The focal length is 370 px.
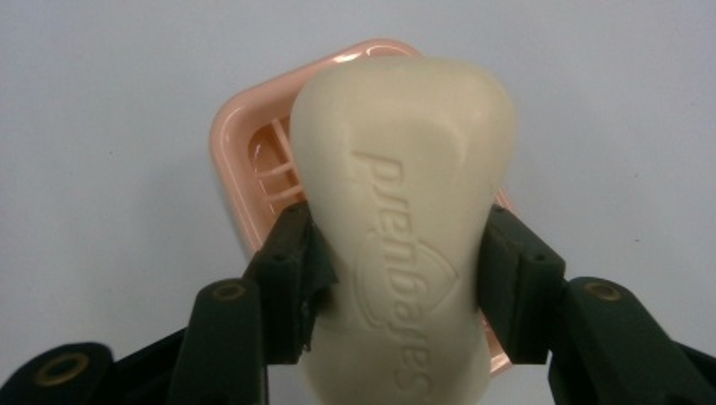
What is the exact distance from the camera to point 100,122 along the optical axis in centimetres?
15.6

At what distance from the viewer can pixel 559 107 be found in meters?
0.17

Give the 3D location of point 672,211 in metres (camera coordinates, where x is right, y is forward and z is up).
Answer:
(0.141, 0.163, -0.004)

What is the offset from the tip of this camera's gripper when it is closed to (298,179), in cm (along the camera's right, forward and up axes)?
(-3.2, 3.2, 1.5)

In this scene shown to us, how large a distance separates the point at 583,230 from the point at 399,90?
127 millimetres

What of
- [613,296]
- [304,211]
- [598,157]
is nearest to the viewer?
[613,296]

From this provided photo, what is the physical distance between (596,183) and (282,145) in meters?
0.14

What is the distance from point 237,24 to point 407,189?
136 mm

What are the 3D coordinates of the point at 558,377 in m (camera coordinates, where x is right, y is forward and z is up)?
(0.038, 0.070, -0.034)

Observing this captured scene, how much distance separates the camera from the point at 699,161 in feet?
0.55

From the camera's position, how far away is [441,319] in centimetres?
8.0

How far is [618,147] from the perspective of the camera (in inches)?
6.55

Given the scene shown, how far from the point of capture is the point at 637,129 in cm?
16.8

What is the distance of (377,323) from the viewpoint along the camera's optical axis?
81 mm

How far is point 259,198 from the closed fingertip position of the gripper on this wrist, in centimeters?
4.7

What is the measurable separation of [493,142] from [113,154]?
15.3 cm

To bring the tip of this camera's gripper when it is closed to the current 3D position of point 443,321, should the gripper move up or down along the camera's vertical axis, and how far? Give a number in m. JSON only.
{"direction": "down", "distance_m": 0.020}

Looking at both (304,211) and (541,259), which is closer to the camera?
(541,259)

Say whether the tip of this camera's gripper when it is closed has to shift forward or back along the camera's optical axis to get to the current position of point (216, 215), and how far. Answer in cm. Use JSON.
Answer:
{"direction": "forward", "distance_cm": 4.0}

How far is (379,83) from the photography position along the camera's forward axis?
0.08 meters

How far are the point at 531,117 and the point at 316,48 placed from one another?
0.10 metres

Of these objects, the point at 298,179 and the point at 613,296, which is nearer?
the point at 613,296

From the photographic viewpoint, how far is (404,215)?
0.257ft

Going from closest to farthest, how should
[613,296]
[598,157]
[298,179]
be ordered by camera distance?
1. [613,296]
2. [298,179]
3. [598,157]

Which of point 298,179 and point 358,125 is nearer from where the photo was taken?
point 358,125

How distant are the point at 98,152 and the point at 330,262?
12.9 centimetres

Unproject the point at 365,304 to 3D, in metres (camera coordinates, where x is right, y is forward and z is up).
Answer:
(0.002, 0.081, -0.023)
